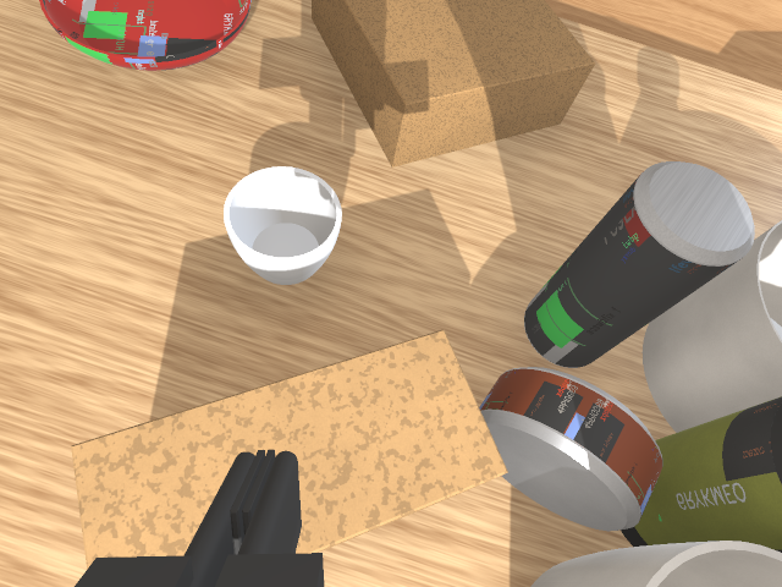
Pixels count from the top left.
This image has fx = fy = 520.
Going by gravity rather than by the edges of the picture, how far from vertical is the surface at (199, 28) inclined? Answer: 90 deg.
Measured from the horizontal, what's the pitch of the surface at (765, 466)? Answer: 90 deg.
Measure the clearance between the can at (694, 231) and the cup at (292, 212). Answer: 12.3 cm.
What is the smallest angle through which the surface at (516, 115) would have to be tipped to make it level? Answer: 90 deg.
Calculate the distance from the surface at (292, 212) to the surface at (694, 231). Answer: 22.1 cm.
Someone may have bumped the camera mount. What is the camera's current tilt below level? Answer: 62 deg.
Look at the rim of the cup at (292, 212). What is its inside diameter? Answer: 5.8 cm.
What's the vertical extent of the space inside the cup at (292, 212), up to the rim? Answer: 4.1 cm.
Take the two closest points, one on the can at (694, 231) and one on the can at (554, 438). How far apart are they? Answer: 4.1 cm.
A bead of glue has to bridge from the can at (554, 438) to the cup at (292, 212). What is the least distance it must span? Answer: 11.4 cm.
